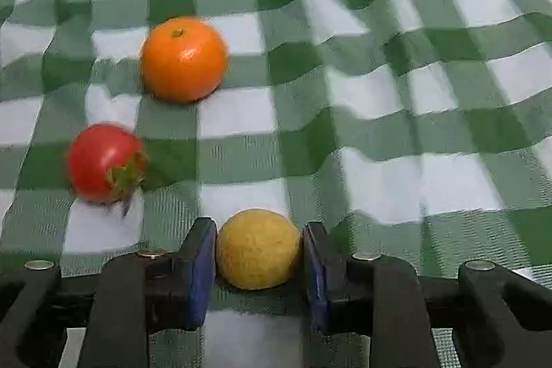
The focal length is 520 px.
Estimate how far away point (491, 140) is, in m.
0.197
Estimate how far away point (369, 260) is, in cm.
10.1
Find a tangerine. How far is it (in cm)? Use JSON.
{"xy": [184, 59], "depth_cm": 21.4}
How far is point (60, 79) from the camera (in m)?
0.238
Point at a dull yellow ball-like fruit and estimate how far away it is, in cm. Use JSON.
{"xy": [258, 248], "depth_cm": 13.3}
